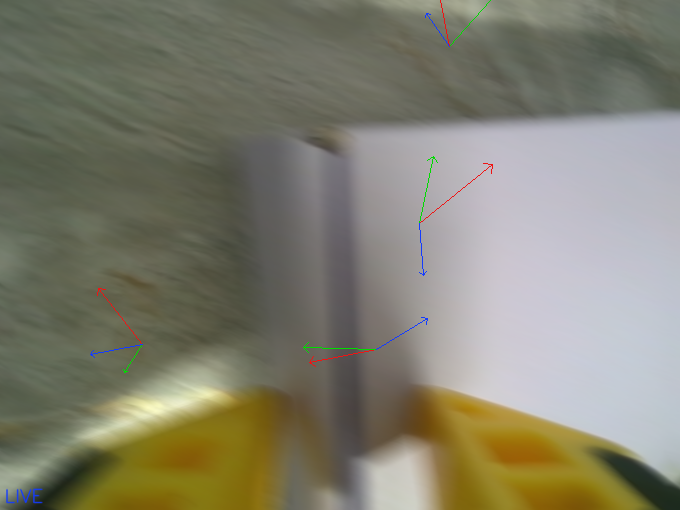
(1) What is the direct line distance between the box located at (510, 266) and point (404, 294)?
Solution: It comes to 32 millimeters.
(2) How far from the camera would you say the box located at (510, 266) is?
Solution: Looks like 99 millimeters.
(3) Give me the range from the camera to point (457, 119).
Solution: It's roughly 132 millimeters from the lens.
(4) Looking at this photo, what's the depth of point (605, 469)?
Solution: Around 58 millimeters.
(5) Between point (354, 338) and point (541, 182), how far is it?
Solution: Estimated: 58 millimeters.
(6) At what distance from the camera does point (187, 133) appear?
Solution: Close to 92 millimeters.
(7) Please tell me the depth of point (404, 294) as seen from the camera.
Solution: Roughly 84 millimeters from the viewpoint.
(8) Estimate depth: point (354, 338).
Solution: It's about 80 millimeters away.
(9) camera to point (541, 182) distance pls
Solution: It's roughly 98 millimeters from the lens.
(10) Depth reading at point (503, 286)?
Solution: About 100 millimeters.
